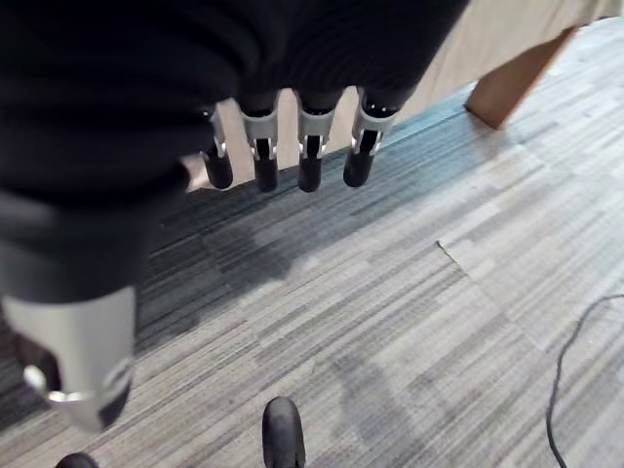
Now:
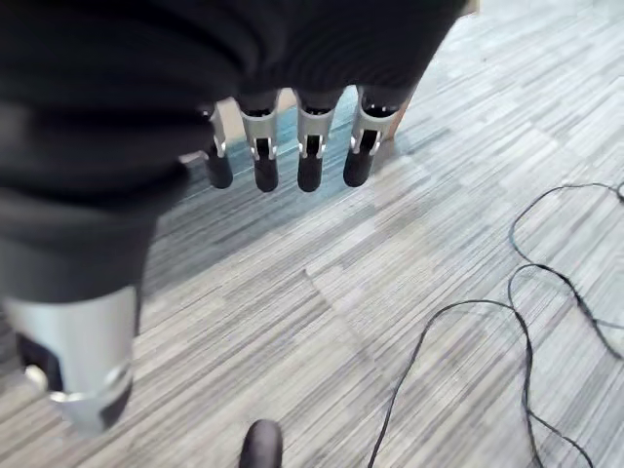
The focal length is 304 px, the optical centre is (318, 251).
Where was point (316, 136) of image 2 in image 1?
on the gripper
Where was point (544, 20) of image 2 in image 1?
out of view
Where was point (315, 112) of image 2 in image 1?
on the gripper
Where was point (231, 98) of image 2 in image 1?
on the gripper
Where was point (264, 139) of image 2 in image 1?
on the gripper
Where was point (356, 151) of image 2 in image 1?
on the gripper
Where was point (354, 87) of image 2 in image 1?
on the gripper
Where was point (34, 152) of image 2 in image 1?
out of view
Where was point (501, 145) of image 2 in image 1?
on the gripper
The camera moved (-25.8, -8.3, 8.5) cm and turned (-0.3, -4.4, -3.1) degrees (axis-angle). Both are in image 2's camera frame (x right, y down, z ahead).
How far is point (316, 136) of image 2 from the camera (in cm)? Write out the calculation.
In image 1: it moves with the camera, so can't triangulate
Depth by eye ≈ 15.9 cm
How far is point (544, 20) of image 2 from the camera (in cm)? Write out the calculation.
In image 1: out of view, so can't triangulate
Depth by eye ≈ 4.3 cm
